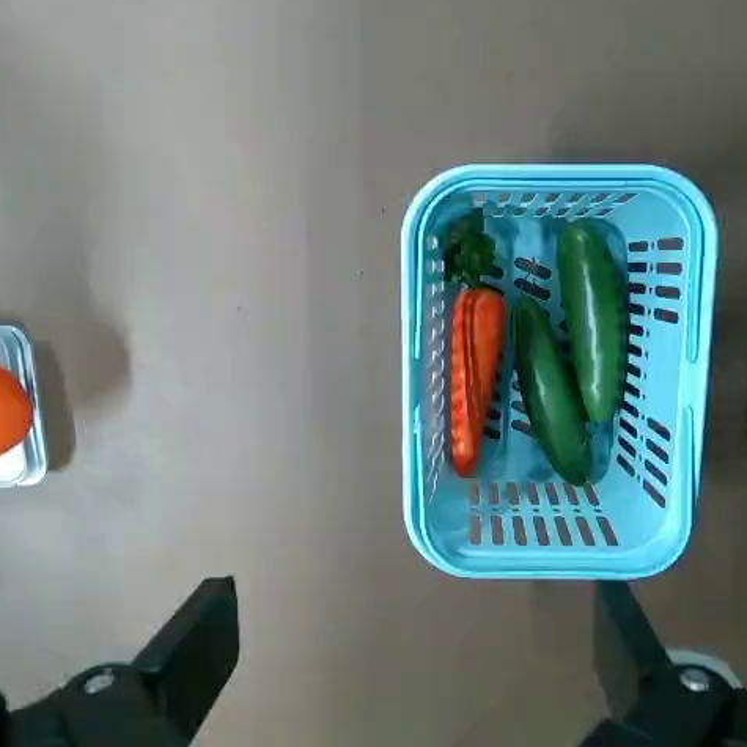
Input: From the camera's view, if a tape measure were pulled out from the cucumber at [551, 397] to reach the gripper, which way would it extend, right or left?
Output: left
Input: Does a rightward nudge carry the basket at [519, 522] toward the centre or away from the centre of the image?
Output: away from the centre
